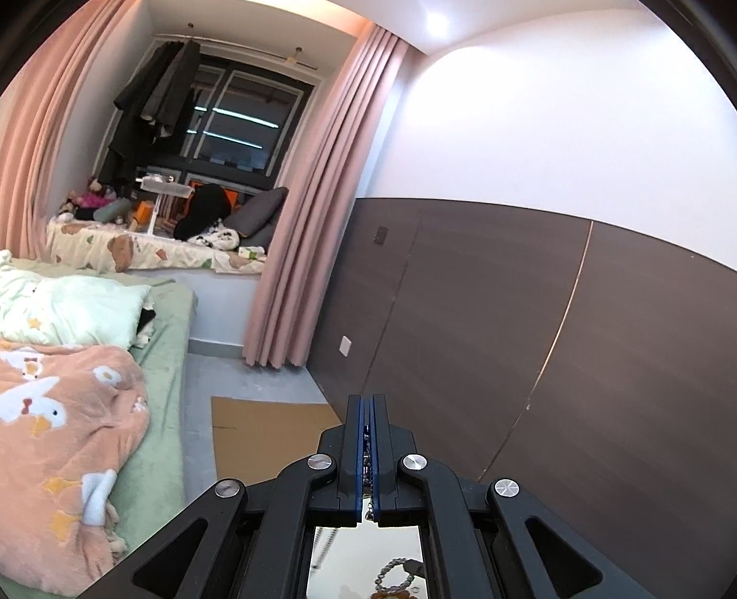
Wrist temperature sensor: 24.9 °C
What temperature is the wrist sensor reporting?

24.9 °C

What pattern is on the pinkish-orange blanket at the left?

It has white cartoon birds with yellow-orange beaks and feet on it.

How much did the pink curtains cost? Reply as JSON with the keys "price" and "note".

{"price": null, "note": "The price of the curtains can't be told from the photo."}

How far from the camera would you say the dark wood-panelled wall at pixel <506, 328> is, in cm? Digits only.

82.6

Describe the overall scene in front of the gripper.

This is a bedroom with a bed on the left and a window in the background, where dark clothes hang above a cluttered sill. Pink curtains frame the window, and the wall on the right has dark panelling below and white above. A flat piece of brown cardboard lies on the grey floor, and the black gripper reaches in from the bottom.

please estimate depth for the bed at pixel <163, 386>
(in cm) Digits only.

60.8

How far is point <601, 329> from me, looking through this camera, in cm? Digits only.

57.5

